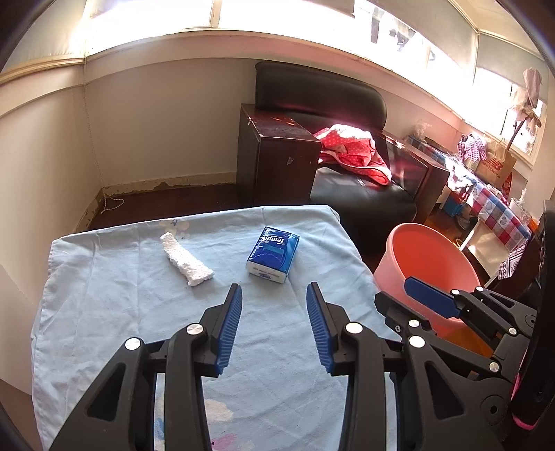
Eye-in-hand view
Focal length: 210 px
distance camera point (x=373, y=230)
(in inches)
Around 32.0 inches.

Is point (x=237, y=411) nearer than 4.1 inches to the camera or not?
no

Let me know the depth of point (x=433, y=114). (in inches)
The camera is 50.0 inches from point (x=433, y=114).

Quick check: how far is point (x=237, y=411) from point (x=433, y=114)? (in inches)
I'd say 86.7 inches.

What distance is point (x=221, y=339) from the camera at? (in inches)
Roughly 3.0 inches from the viewpoint.

